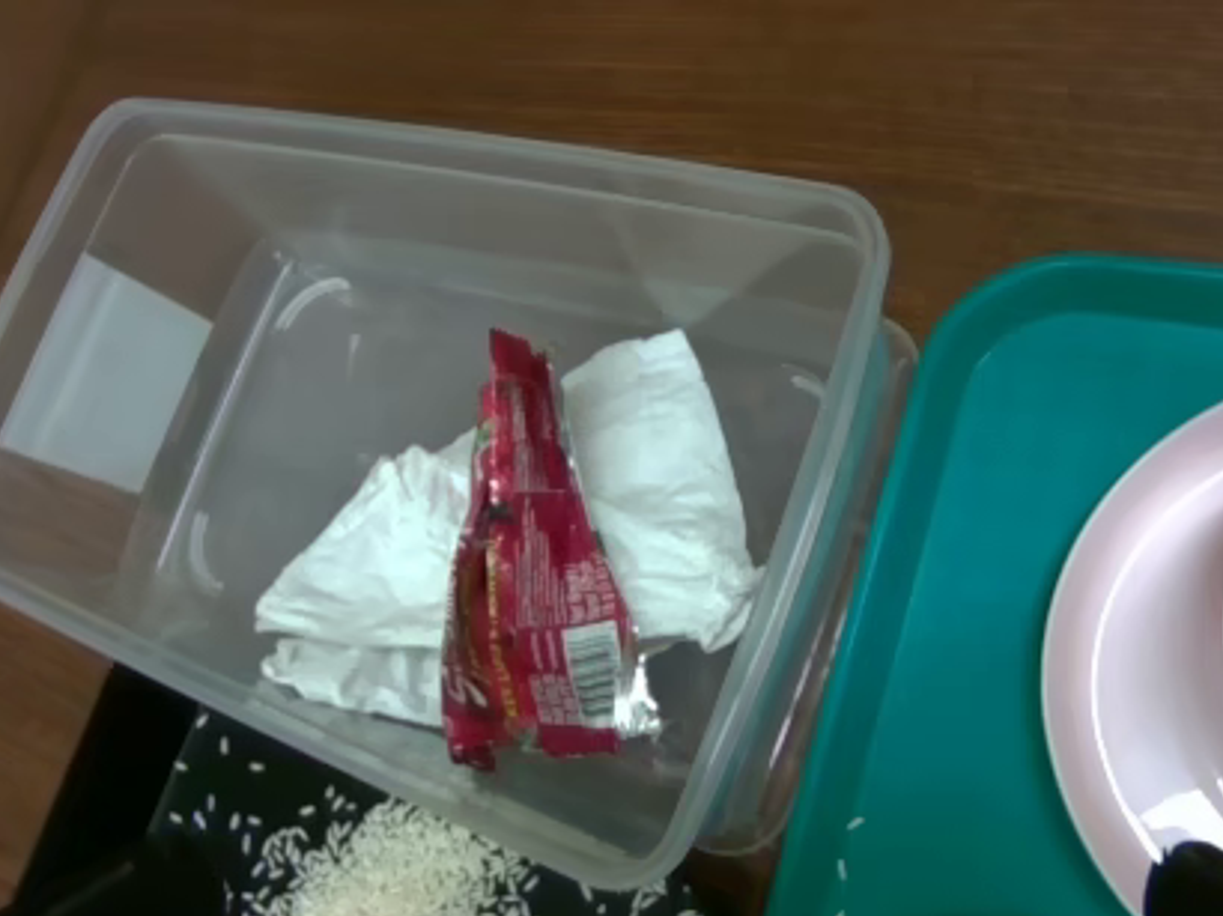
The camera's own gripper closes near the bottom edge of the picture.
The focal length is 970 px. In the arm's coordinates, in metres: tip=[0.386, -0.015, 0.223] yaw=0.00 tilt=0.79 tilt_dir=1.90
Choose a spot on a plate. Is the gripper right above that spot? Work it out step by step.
Plate: pixel (1167, 780)
Spot straight below the gripper: (911, 841)
Offset right in the picture ≈ 0.073 m
Offset up in the picture ≈ 0.017 m
Picture right, in the arm's axes = (cos(yaw), sin(yaw)) = (cos(0.00), sin(0.00)) = (1.000, 0.000)
Picture up, in the arm's axes = (-sin(yaw), cos(yaw)) = (0.000, 1.000)
Move = offset right * picture right + offset up * picture up = 0.073 * (1.000, 0.000) + 0.017 * (0.000, 1.000) = (0.073, 0.017) m
Goal = tip + move = (0.386, -0.015) + (0.073, 0.017) = (0.459, 0.002) m
Length of the move = sqrt(0.073^2 + 0.017^2) = 0.075 m
Lined up (within 0.02 m)? 0.075 >= 0.02, so no
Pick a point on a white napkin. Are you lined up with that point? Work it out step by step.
White napkin: pixel (359, 598)
Spot straight below the gripper: (911, 841)
Offset right in the picture ≈ -0.167 m
Offset up in the picture ≈ 0.074 m
Picture right, in the arm's axes = (cos(yaw), sin(yaw)) = (cos(0.00), sin(0.00)) = (1.000, 0.000)
Picture up, in the arm's axes = (-sin(yaw), cos(yaw)) = (0.000, 1.000)
Move = offset right * picture right + offset up * picture up = -0.167 * (1.000, 0.000) + 0.074 * (0.000, 1.000) = (-0.167, 0.074) m
Goal = tip + move = (0.386, -0.015) + (-0.167, 0.074) = (0.219, 0.059) m
Length of the move = sqrt((-0.167)^2 + 0.074^2) = 0.183 m
Lined up (within 0.02 m)? 0.183 >= 0.02, so no
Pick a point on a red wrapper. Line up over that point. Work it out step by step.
Red wrapper: pixel (544, 690)
Spot straight below the gripper: (911, 841)
Offset right in the picture ≈ -0.100 m
Offset up in the picture ≈ 0.043 m
Picture right, in the arm's axes = (cos(yaw), sin(yaw)) = (cos(0.00), sin(0.00)) = (1.000, 0.000)
Picture up, in the arm's axes = (-sin(yaw), cos(yaw)) = (0.000, 1.000)
Move = offset right * picture right + offset up * picture up = -0.100 * (1.000, 0.000) + 0.043 * (0.000, 1.000) = (-0.100, 0.043) m
Goal = tip + move = (0.386, -0.015) + (-0.100, 0.043) = (0.286, 0.028) m
Length of the move = sqrt((-0.100)^2 + 0.043^2) = 0.109 m
Lined up before the move (within 0.02 m)? 0.109 >= 0.02, so no
